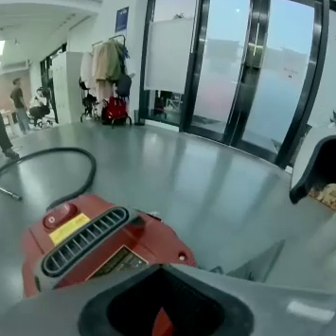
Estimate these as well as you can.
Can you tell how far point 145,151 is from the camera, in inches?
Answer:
The camera is 59 inches from point 145,151.
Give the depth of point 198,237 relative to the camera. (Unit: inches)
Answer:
The camera is 25 inches from point 198,237.
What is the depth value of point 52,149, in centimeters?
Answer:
Close to 128 centimeters.
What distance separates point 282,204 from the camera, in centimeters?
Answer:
About 97 centimeters.
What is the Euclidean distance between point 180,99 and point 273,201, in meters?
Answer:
Close to 1.97 meters.
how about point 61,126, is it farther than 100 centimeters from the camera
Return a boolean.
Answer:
true
